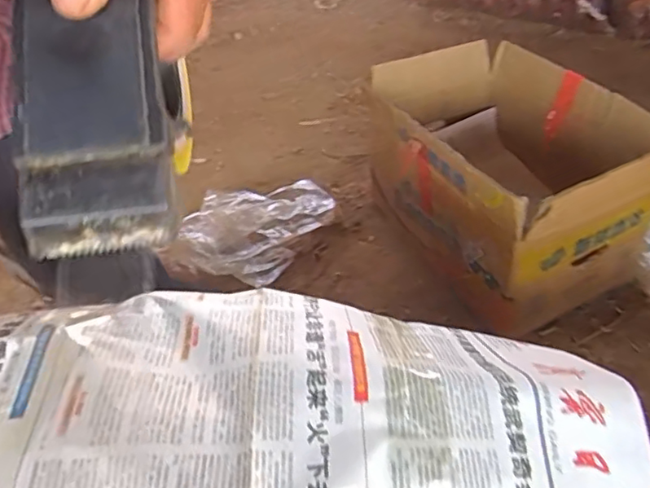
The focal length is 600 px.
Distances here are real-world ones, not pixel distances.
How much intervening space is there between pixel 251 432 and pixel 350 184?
89.5 centimetres

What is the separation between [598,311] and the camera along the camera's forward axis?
92.6 cm

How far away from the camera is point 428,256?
39.56 inches

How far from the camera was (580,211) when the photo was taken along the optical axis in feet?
2.46

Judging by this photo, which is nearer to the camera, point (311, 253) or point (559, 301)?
point (559, 301)

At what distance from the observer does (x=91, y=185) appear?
25.9cm

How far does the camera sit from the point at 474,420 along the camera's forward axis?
0.39 meters

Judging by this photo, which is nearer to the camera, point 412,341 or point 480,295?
point 412,341

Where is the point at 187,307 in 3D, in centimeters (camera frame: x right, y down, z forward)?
(-10.1, 4.8, 46.7)

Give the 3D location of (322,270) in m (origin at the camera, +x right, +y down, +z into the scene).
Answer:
(0.000, 0.045, 1.018)

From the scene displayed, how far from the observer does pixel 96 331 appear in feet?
1.43

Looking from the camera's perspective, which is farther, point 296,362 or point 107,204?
point 296,362

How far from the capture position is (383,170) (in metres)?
1.08

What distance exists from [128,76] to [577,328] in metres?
0.83

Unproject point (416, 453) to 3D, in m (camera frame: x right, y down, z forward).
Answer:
(0.058, 0.129, 0.370)

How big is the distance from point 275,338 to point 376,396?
0.09 meters

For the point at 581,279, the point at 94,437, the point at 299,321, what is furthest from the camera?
the point at 581,279

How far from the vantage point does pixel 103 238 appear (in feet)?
0.87

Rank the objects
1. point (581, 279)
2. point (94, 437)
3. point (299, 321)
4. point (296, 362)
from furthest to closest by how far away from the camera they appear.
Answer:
point (581, 279), point (299, 321), point (296, 362), point (94, 437)

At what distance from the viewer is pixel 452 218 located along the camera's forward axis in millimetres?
878

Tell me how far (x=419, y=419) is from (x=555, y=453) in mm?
96

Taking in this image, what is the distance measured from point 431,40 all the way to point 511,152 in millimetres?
995

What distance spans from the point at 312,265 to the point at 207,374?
61.8 cm
